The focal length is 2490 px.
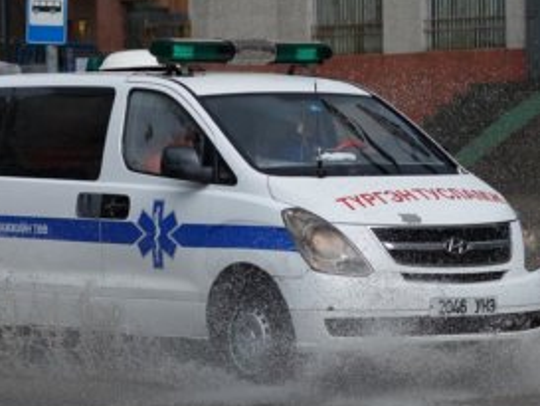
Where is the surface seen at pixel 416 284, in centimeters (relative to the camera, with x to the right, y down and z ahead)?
(83, 46, 1412)

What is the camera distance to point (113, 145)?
50.6ft

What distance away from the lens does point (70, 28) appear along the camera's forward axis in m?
54.6

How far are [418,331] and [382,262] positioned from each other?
450 millimetres

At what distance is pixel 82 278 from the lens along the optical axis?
1535 cm

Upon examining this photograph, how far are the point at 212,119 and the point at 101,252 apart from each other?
1.07 m

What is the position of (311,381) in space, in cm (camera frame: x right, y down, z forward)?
(24, 102, 1425)

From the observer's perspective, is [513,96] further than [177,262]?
Yes

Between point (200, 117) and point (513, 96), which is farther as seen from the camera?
point (513, 96)

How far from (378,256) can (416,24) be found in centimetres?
2730

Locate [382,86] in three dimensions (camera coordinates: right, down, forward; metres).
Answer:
(1.86, -1.93, 41.27)

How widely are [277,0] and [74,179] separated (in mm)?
29314

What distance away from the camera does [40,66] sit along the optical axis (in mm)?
51809

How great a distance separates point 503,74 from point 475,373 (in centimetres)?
2454

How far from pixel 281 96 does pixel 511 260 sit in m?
1.83

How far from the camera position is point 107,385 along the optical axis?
48.0ft

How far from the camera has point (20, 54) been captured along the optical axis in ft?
180

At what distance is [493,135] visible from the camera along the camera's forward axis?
37173 mm

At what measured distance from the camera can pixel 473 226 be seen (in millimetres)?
14467

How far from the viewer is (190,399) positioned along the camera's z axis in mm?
13840
